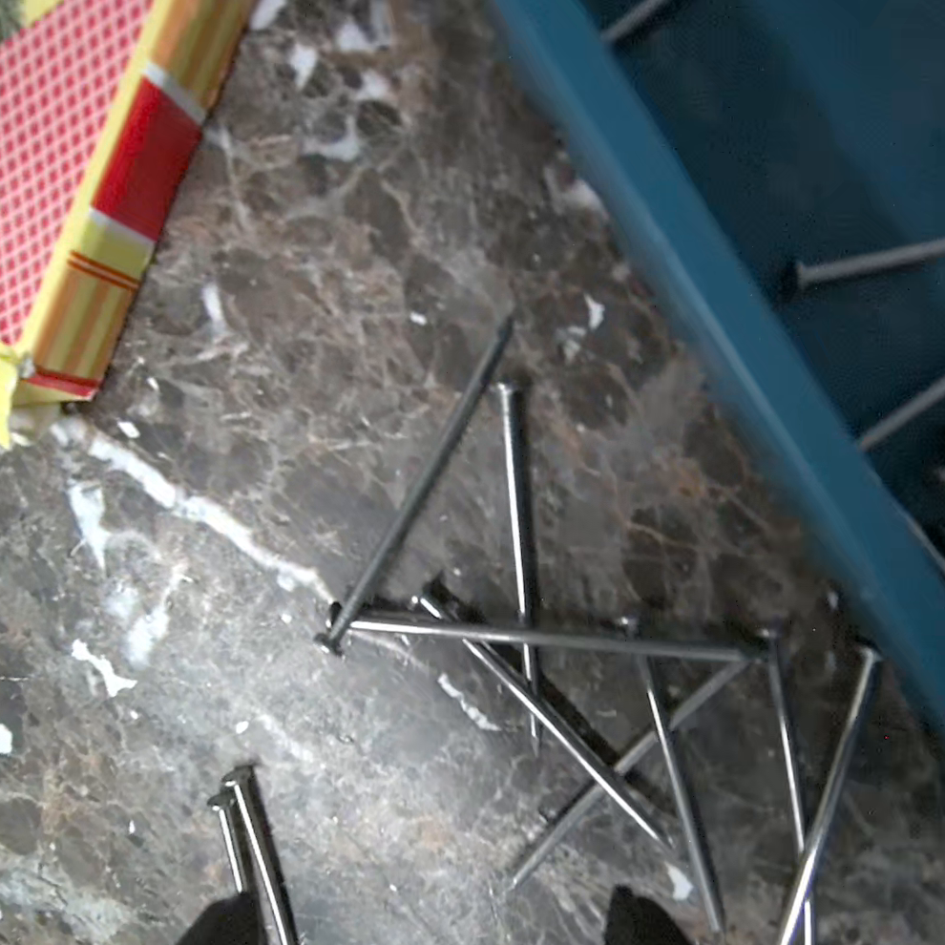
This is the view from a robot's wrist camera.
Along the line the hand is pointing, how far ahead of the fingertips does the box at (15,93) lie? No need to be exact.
It's 0.08 meters.
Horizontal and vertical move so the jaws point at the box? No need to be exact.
You'd go 0.08 meters to the left and 0.11 meters up.
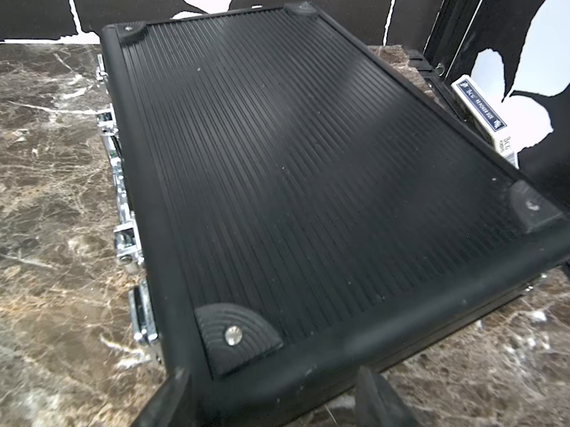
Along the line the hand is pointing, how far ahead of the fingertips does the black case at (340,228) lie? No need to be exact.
It's 0.07 meters.
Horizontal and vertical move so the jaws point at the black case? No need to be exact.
You'd go 0.03 meters to the right and 0.01 meters up.
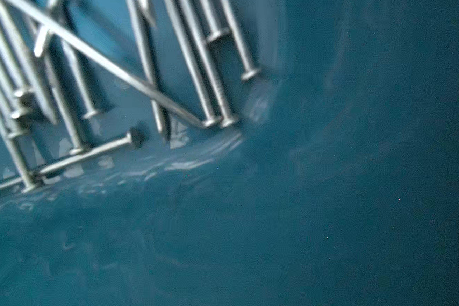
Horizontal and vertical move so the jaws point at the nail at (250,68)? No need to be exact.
You'd go 0.01 meters to the right and 0.07 meters up.
